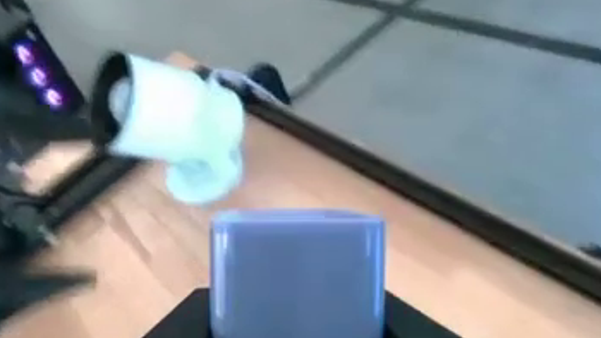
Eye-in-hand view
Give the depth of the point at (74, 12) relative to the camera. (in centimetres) 359.5 cm.
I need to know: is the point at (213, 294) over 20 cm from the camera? No.
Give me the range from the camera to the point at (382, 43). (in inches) 91.3 in.
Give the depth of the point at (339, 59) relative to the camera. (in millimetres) 2341 mm.
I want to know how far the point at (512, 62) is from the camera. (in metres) 2.012 m.
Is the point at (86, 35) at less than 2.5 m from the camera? No.
